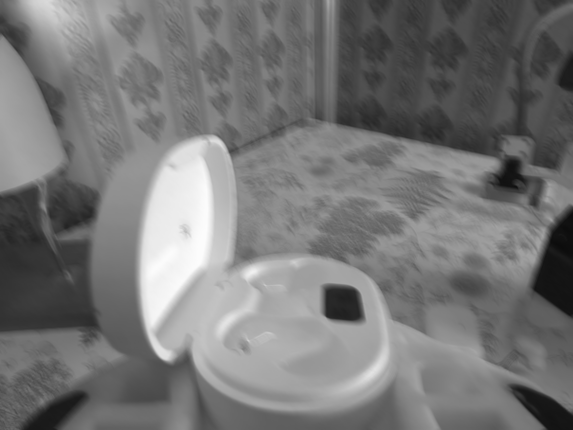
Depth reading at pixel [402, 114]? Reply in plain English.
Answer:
The distance from the camera to pixel [402, 114] is 76.0 centimeters.
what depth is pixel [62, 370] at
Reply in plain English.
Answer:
Along the camera's viewing axis, pixel [62, 370] is 30.7 centimeters out.
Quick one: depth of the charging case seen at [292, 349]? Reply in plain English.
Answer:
Relative to the camera, the charging case seen at [292, 349] sits at a depth of 6.8 centimeters.
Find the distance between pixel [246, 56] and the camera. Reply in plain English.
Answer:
Measured from the camera, pixel [246, 56] is 66.0 centimeters away.
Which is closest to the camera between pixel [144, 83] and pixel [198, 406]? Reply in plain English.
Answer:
Between pixel [144, 83] and pixel [198, 406], the lens is nearest to pixel [198, 406].
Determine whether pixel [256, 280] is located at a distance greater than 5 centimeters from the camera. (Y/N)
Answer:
Y
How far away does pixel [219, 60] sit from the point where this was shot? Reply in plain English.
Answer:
The z-distance from the camera to pixel [219, 60] is 61.7 centimeters.
